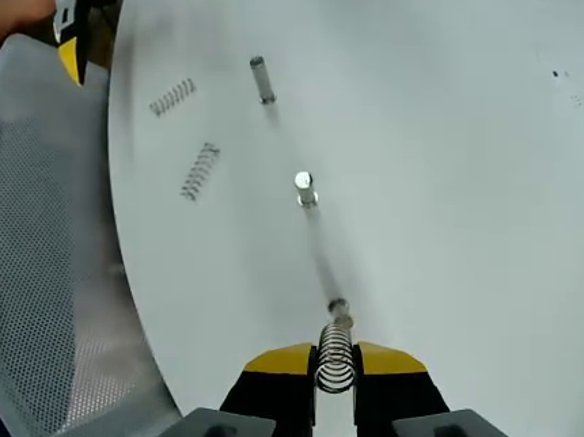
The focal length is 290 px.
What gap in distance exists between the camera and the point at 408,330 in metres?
0.21

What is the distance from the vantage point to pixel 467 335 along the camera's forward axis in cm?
20.6

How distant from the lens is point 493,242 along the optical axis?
0.714ft

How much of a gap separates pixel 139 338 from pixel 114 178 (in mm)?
169

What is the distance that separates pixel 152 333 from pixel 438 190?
296 mm

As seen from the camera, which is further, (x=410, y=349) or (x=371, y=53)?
(x=371, y=53)

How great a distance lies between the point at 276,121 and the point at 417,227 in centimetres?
15.8

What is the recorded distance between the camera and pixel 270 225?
0.788ft

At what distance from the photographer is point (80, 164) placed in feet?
0.88

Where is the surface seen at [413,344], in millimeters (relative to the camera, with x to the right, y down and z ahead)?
(101, 108, 212)

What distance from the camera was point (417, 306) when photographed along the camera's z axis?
0.22 m

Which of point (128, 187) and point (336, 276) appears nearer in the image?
point (336, 276)

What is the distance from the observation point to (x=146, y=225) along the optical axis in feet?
0.83

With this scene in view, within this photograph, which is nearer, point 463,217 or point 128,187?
point 463,217

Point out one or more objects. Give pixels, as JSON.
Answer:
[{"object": "spring", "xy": [337, 352]}]

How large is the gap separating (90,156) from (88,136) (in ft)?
0.09

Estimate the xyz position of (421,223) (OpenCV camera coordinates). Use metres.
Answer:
(0.110, 0.004, 0.228)

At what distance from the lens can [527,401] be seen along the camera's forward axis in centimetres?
18.2
